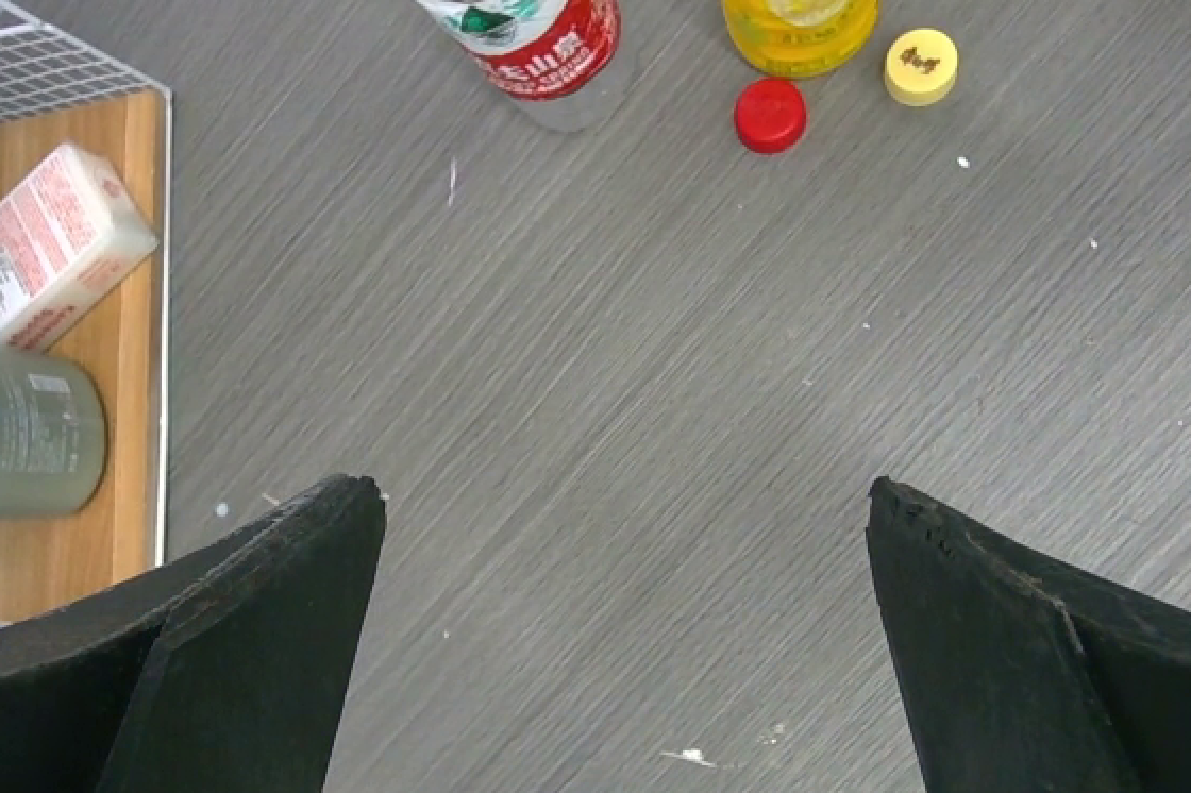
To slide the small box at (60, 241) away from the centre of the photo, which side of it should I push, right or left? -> Right
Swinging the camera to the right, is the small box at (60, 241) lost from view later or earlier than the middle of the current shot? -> Earlier
